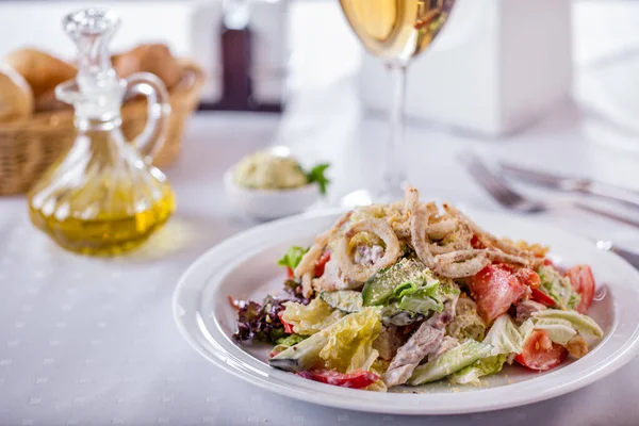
The actual distance between the bread roll at pixel x=149, y=63 and the red tomato wedge at pixel x=342, y=378 is close to 50 cm.
The actual distance between the surface at x=185, y=75 and the small white bowl at pixel x=269, y=199 is close to 25 cm.
The actual distance between the surface at x=135, y=256 and the surface at x=182, y=170 is close to 21 cm.
The distance between the camera and the red tomato wedge at pixel x=342, y=378 comes out to 72 cm.
Of the surface at x=489, y=354 and the bread roll at pixel x=149, y=63, the one sitting further away is the bread roll at pixel x=149, y=63.
Of the surface at x=135, y=256 and the surface at x=182, y=170, the one with the larger depth is the surface at x=182, y=170.
The z-distance from the camera to the small white bowl is 100 cm.
The z-distance from the camera to the surface at x=185, y=75 is 120 cm.
